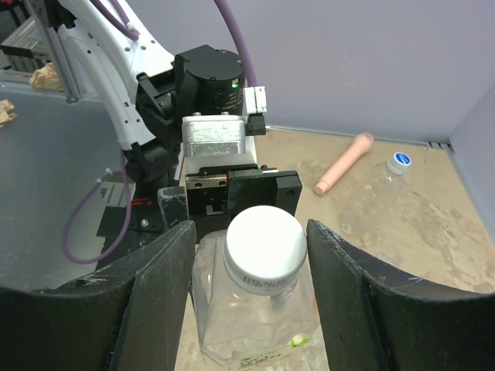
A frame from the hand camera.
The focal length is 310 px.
**Question:** Between the claim that the white cap at (x=265, y=249) is further left than the small bottle at (x=380, y=193) and the claim that the small bottle at (x=380, y=193) is further left than the white cap at (x=265, y=249), which is correct, the first claim or the second claim?
**Answer:** The first claim

**Question:** A rangefinder aimed at the small bottle at (x=380, y=193) accidentally measured the white cap at (x=265, y=249) instead. Is the resulting reading for the small bottle at (x=380, y=193) too high or too low?
**Answer:** Too low

**Question:** If the white cap at (x=265, y=249) and the small bottle at (x=380, y=193) were towed in a line straight toward the camera, would the white cap at (x=265, y=249) be in front?
**Answer:** Yes

**Question:** To crop this photo so the small bottle at (x=380, y=193) stays in but the white cap at (x=265, y=249) is cut off, which side should I trim from, left or right?
**Answer:** Left

